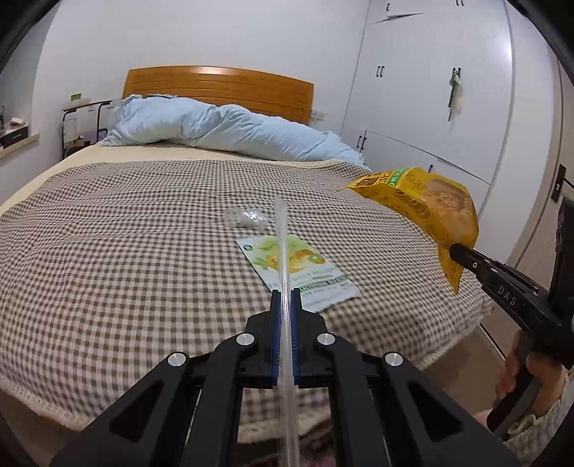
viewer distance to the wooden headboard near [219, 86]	152.8 centimetres
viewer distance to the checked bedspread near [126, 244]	28.0 centimetres
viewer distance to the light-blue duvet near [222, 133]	88.2 centimetres
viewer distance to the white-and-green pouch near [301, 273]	31.2 centimetres
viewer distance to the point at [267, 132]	89.7 centimetres
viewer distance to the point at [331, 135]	107.3 centimetres
